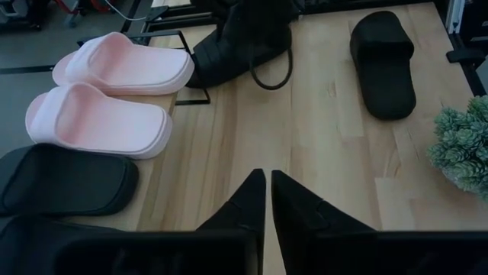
TCP lateral offset to the black slide at (59, 182) (millimetres): left: 243
the small green spiky plant L/R of the fingertips: right
the pink slide at (78, 119) lateral position vs fingertips (millimetres): left: 244
the small green spiky plant depth estimate (millimetres): 318
the pink slide at (78, 119) approach-axis distance ahead of gripper (millimetres): 233
fingers to the black slide at (59, 182) forward along the gripper's axis (millimetres): 171
